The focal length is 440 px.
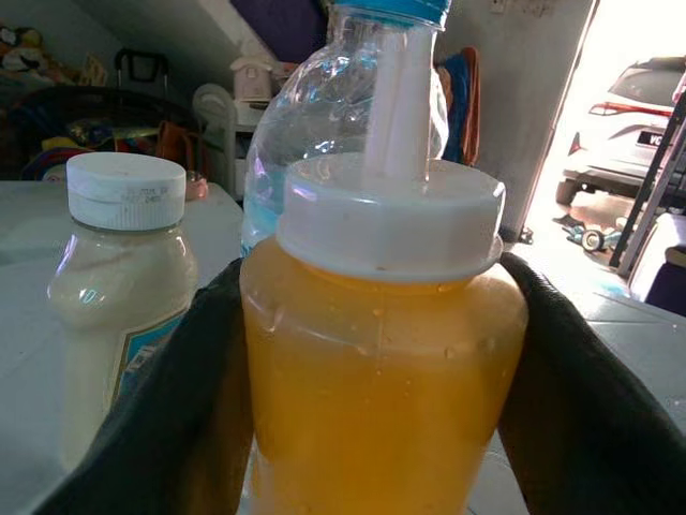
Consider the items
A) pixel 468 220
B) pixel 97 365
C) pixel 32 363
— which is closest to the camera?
pixel 468 220

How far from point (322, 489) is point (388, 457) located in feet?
0.048

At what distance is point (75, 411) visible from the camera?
0.184 m

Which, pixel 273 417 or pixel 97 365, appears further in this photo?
pixel 97 365

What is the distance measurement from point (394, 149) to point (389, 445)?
0.143 ft

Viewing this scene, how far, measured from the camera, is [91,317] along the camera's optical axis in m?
0.163

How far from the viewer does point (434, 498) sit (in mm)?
74

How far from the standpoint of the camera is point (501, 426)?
7.9 centimetres

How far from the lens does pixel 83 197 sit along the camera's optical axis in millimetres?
154

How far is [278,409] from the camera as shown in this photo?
0.067m

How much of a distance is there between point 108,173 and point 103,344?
0.068 meters

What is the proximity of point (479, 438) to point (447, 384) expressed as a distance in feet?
0.060

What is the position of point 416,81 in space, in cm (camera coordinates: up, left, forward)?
(2.5, -1.1, 6.3)

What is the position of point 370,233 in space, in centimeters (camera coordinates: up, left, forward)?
(0.2, -0.4, 5.7)

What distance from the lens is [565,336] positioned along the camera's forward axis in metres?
0.064

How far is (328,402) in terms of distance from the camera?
6.1 cm

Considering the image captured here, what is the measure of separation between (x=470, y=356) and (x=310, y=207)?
0.098ft

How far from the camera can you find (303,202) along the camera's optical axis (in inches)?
2.41

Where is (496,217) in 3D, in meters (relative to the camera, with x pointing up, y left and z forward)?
(0.005, -0.022, 0.063)

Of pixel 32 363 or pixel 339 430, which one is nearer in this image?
pixel 339 430

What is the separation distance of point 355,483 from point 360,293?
1.26 inches

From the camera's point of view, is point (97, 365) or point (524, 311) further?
point (97, 365)

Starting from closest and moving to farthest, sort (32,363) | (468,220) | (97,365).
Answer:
(468,220) < (97,365) < (32,363)
